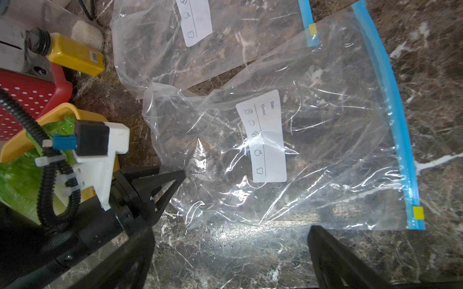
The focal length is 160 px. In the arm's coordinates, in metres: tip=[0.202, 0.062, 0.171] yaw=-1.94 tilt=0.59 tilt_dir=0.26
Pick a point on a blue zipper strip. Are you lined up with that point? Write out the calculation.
Blue zipper strip: at (378, 54)
Where the gripper would land: (270, 180)
Gap right in the image: about 0.130 m
Gap up in the image: about 0.155 m
Image right, in the arm's axes = (cos(yaw), sin(yaw)) = (cos(-1.94), sin(-1.94)) = (-0.361, -0.933)
Image up, in the arm's axes = (-sin(yaw), cos(yaw)) = (0.933, -0.361)
Move = gap right * image right + gap up * image up = 0.130 * (-0.361, -0.933) + 0.155 * (0.933, -0.361) = (0.098, -0.177) m
Target = tip + move = (0.202, 0.062) + (0.098, -0.177) = (0.300, -0.115) m
Length of the move = sqrt(0.098^2 + (-0.177)^2) = 0.202 m
Lined up (within 0.02 m)? 0.202 >= 0.02, so no
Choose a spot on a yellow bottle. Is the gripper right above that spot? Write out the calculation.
Yellow bottle: at (66, 52)
Where the gripper would land: (270, 180)
Gap right in the image: about -0.376 m
Gap up in the image: about 0.212 m
Image right, in the arm's axes = (cos(yaw), sin(yaw)) = (cos(-1.94), sin(-1.94)) = (-0.361, -0.933)
Image up, in the arm's axes = (-sin(yaw), cos(yaw)) = (0.933, -0.361)
Move = gap right * image right + gap up * image up = -0.376 * (-0.361, -0.933) + 0.212 * (0.933, -0.361) = (0.334, 0.274) m
Target = tip + move = (0.202, 0.062) + (0.334, 0.274) = (0.536, 0.336) m
Length of the move = sqrt(0.334^2 + 0.274^2) = 0.432 m
Lined up (within 0.02 m)? 0.432 >= 0.02, so no
